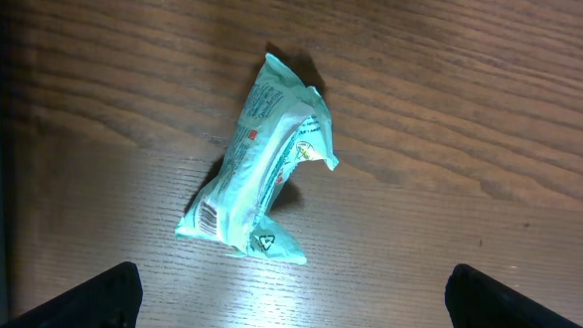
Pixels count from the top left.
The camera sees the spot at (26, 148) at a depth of 20.0 cm.
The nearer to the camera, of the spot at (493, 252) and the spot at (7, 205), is the spot at (7, 205).
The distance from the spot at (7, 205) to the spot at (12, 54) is 9.5 cm.
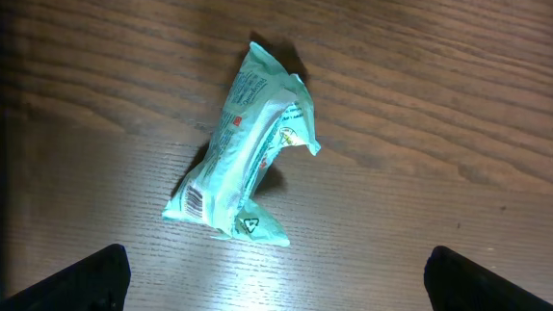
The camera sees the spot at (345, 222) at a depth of 23.6 cm.
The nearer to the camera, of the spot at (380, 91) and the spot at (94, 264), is the spot at (94, 264).
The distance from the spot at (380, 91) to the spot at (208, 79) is 11.6 cm.
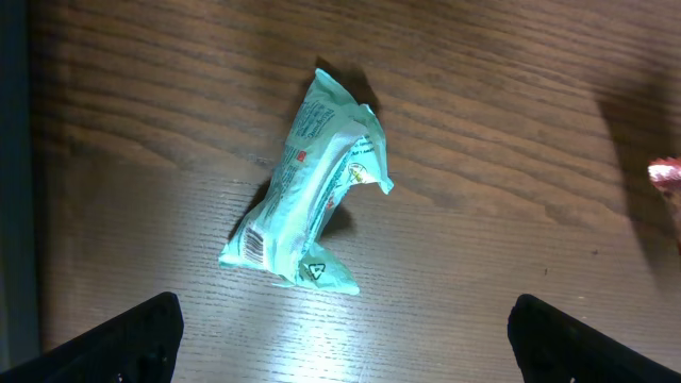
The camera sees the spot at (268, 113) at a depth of 20.4 cm.
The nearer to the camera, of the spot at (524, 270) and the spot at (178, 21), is the spot at (178, 21).
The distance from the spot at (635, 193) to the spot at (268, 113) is 25.5 cm.
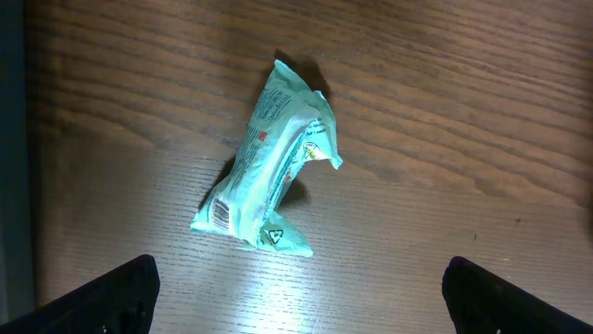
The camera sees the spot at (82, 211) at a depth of 21.1 cm.
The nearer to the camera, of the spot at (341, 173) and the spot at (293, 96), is the spot at (293, 96).
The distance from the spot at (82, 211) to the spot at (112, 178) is 3.4 cm.
